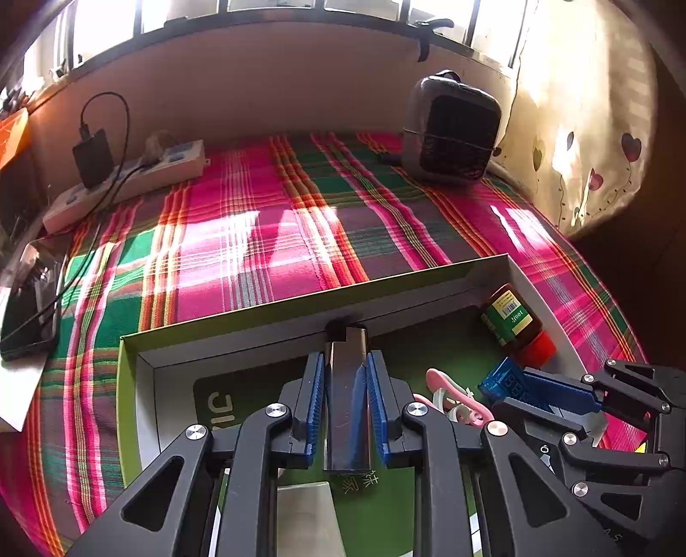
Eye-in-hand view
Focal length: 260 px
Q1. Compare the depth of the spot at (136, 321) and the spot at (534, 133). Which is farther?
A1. the spot at (534, 133)

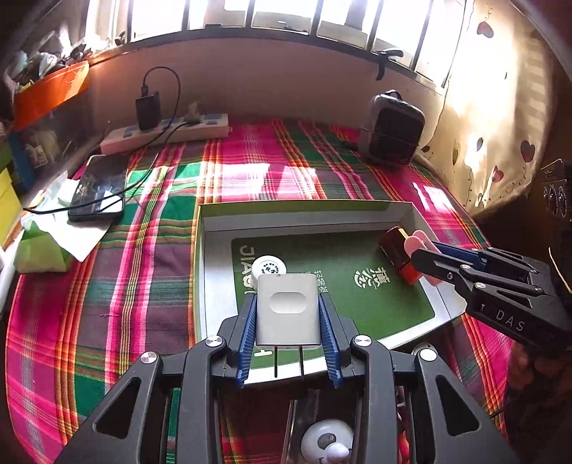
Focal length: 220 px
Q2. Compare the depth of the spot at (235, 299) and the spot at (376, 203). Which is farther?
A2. the spot at (376, 203)

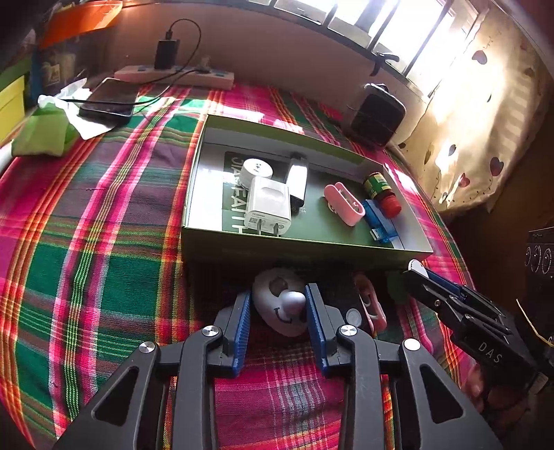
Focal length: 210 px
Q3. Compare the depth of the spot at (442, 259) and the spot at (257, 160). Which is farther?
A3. the spot at (442, 259)

